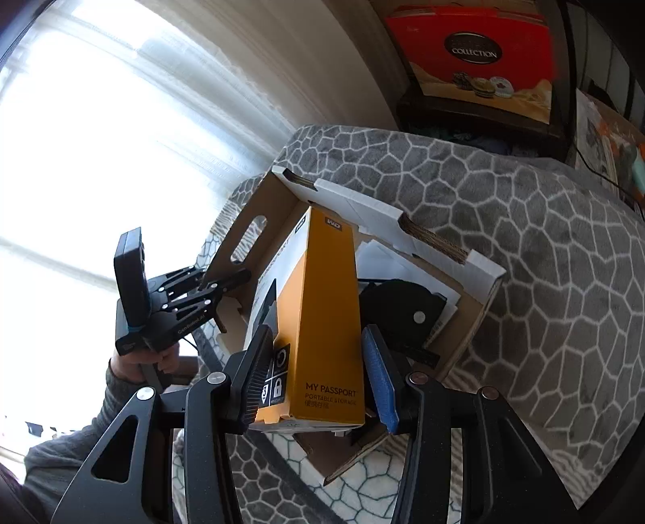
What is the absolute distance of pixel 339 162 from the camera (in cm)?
29.5

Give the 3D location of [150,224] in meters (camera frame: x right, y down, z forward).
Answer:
(-0.400, -0.104, 0.495)

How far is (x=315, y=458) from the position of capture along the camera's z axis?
14.6cm

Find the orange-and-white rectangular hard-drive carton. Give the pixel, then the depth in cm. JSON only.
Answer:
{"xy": [319, 323], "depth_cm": 11.1}

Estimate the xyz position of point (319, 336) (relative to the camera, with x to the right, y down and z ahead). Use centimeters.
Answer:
(0.1, 3.0, 10.7)

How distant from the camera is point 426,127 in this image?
1.709ft

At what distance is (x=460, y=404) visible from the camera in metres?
0.065

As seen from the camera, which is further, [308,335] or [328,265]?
[328,265]

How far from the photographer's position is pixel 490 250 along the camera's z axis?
0.170m

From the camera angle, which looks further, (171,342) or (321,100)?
(321,100)

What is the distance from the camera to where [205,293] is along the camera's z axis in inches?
9.94

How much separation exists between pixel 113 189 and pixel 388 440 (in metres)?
0.621

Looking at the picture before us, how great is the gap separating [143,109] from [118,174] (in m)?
0.145

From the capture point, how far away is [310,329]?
0.107 m

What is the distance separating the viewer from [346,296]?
130 millimetres

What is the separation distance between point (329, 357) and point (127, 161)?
0.538 m

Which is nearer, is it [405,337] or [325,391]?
[325,391]

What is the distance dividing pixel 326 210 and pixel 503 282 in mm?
193
